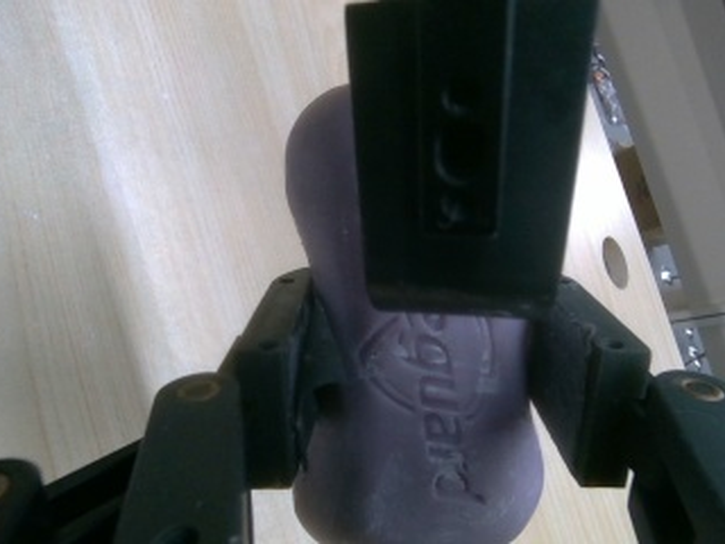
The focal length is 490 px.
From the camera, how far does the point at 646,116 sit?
1194 mm

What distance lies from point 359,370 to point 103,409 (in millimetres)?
116

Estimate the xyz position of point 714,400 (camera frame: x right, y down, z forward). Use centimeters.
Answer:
(4.7, 1.7, 6.4)

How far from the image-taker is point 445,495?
0.271 ft

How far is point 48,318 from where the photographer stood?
0.516 ft

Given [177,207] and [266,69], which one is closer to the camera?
[177,207]

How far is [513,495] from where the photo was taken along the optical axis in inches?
3.30

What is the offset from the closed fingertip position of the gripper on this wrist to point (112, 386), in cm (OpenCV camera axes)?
(-9.4, 3.1, 5.1)

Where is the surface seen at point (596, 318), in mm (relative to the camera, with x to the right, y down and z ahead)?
(38, 8, 78)

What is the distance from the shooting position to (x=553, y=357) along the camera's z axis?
0.082 m

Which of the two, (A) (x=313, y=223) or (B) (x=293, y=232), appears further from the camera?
(B) (x=293, y=232)

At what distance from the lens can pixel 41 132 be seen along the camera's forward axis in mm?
169

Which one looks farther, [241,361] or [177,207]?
[177,207]

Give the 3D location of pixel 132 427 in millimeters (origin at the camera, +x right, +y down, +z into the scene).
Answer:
(-76, 51, 165)

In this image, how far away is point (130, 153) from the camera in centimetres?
18.6

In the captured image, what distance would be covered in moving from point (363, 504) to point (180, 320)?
123 mm

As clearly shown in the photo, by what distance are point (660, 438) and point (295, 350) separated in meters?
0.052

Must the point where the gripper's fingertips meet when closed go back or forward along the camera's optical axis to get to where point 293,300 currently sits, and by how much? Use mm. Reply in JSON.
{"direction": "back", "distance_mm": 23}

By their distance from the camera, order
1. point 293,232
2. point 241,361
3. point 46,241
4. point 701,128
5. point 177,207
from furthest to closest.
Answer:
point 701,128
point 293,232
point 177,207
point 46,241
point 241,361

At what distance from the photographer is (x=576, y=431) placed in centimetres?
7.5

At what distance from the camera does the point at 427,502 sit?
0.082m

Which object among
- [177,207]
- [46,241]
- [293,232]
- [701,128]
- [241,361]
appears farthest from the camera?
[701,128]

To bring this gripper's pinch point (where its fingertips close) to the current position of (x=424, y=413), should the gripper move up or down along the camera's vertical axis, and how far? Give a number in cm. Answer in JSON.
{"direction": "down", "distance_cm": 1.8}

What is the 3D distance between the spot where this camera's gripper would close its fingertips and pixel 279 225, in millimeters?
121

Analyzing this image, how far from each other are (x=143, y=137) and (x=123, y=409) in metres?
0.101

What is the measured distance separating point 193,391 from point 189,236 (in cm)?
13.5
